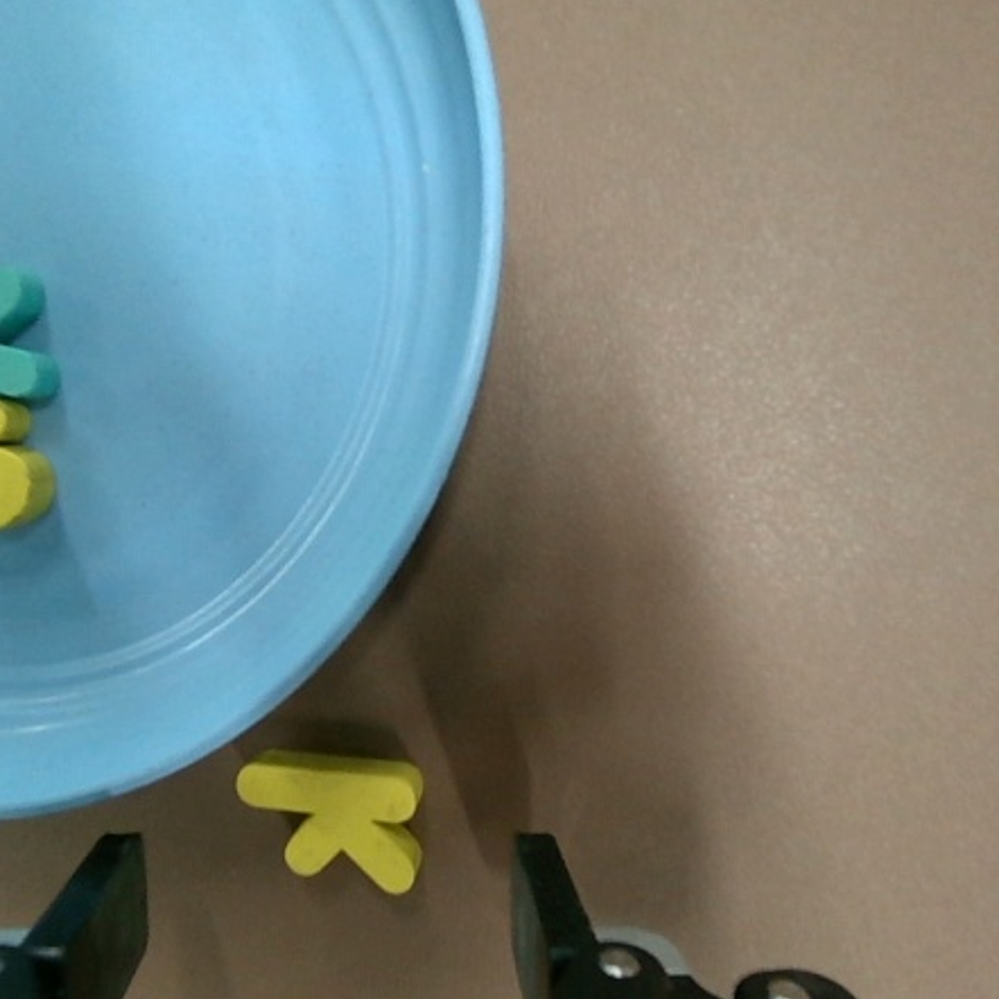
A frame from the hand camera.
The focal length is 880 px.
left/right shift for the blue plate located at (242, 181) ... Left: 1.4 centimeters
